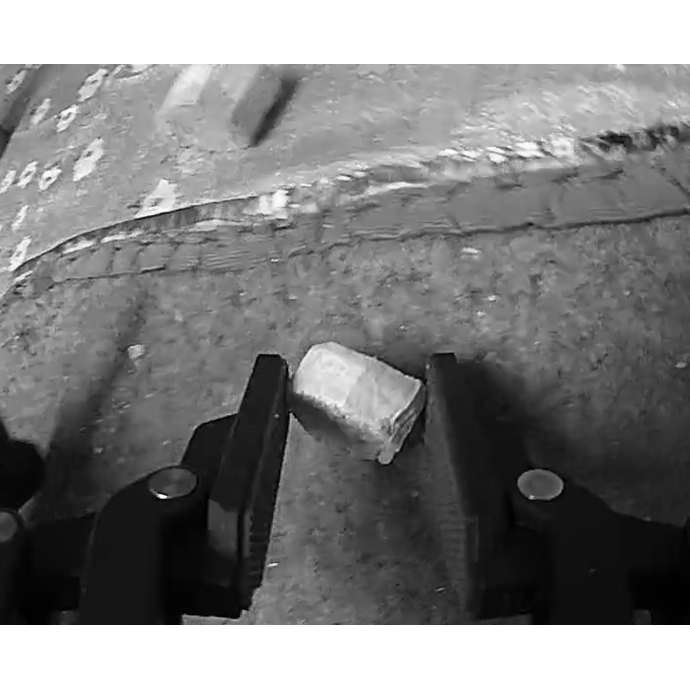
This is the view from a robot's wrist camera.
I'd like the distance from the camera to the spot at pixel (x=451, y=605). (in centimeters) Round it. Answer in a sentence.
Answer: The distance from the camera to the spot at pixel (x=451, y=605) is 12 cm.
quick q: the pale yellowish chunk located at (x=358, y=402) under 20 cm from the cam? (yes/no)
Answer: yes
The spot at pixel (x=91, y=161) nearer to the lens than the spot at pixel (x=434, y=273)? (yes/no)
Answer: no
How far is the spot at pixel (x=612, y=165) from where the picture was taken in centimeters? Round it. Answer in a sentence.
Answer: The spot at pixel (x=612, y=165) appears at a camera distance of 13 cm.
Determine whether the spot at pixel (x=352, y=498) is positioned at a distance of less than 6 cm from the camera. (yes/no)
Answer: no
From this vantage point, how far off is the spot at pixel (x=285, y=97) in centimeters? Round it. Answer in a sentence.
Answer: The photo places the spot at pixel (x=285, y=97) at a depth of 21 cm.
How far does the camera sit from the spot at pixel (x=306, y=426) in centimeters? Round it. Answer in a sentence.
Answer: The spot at pixel (x=306, y=426) sits 13 cm from the camera.
